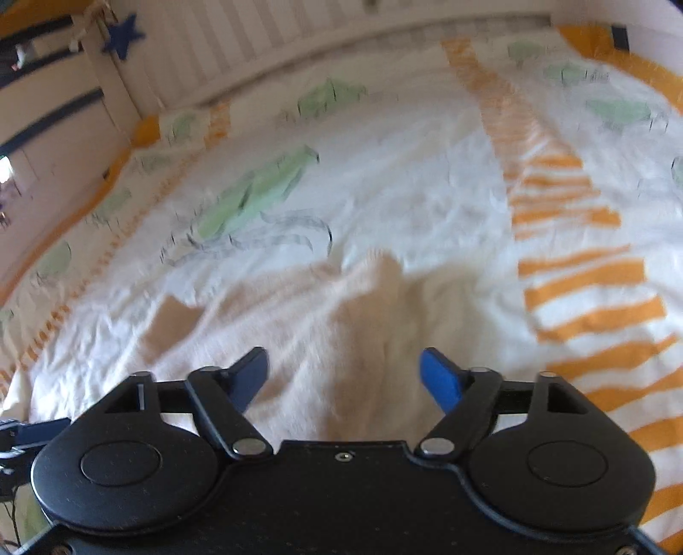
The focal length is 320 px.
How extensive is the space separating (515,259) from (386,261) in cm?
9.0

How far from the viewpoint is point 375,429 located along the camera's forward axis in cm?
14.1

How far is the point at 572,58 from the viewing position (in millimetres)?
509

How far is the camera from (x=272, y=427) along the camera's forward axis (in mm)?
129

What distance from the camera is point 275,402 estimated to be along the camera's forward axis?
0.14 m

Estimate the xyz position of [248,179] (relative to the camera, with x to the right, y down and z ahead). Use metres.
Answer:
(-0.180, -0.185, 0.555)

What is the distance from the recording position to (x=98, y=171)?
3.041ft

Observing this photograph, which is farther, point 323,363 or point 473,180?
point 473,180

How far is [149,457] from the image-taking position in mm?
46

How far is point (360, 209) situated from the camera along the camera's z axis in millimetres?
311

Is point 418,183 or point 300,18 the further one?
point 300,18

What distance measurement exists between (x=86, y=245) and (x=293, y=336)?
792mm

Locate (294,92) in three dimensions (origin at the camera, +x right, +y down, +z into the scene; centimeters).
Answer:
(-16.2, -59.1, 88.2)

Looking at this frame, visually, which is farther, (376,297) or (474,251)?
(474,251)

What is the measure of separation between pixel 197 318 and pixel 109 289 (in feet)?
1.12

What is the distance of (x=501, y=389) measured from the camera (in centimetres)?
8.0

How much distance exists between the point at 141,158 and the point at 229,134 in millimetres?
336

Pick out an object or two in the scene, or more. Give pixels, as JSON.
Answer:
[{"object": "garment", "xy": [342, 308]}]
